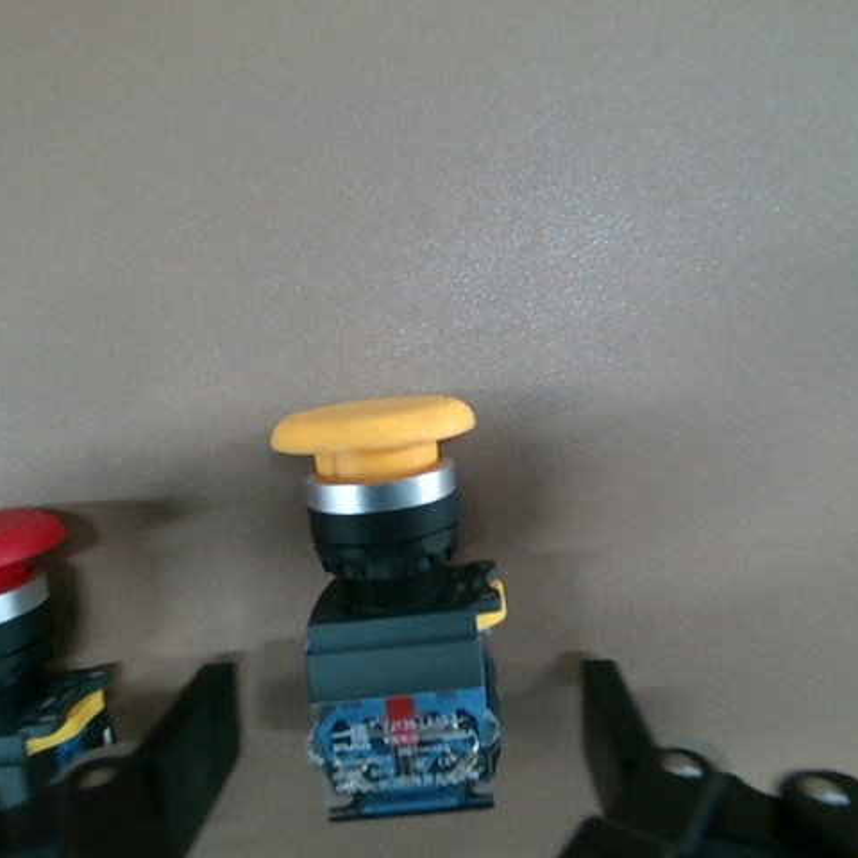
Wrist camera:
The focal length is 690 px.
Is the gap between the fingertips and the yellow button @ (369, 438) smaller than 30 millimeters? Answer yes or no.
No
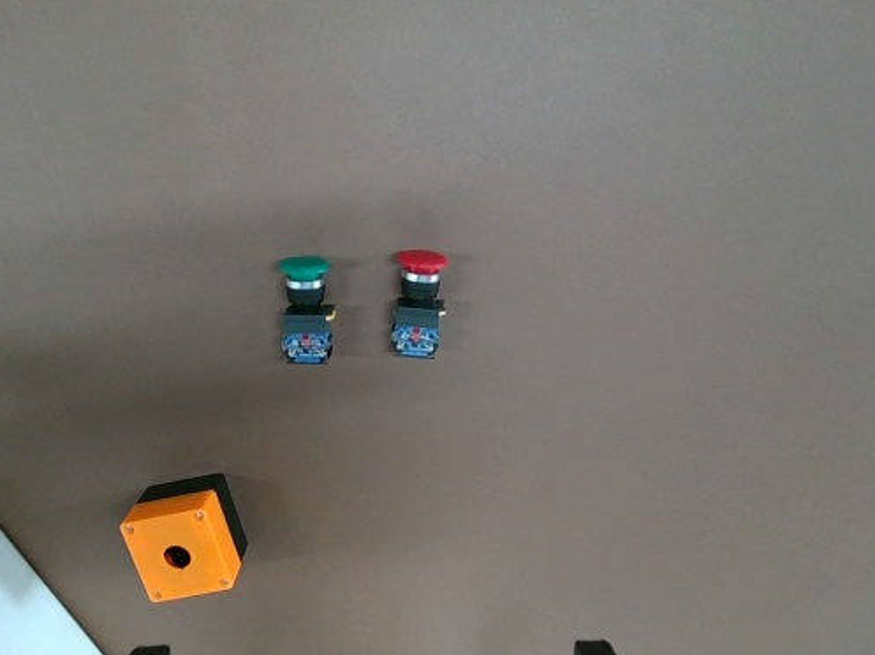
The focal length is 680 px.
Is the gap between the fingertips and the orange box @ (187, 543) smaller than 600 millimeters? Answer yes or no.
Yes
